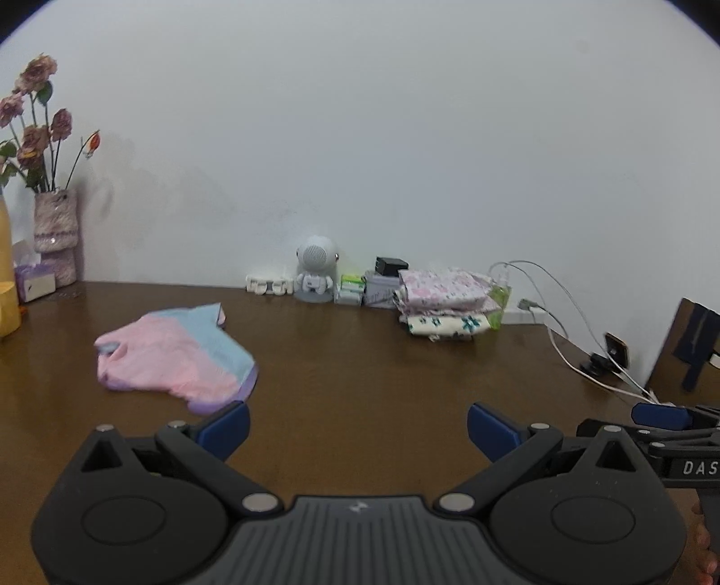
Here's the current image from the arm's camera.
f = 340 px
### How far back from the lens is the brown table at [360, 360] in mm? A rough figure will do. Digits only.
457

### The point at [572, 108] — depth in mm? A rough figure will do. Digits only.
627

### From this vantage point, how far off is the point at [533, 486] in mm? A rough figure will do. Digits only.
62

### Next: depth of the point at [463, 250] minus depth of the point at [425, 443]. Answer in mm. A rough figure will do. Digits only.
443

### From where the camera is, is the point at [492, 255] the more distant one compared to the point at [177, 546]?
yep

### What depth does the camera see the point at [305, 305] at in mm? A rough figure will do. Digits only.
647

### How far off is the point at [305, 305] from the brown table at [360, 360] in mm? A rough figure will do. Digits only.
235

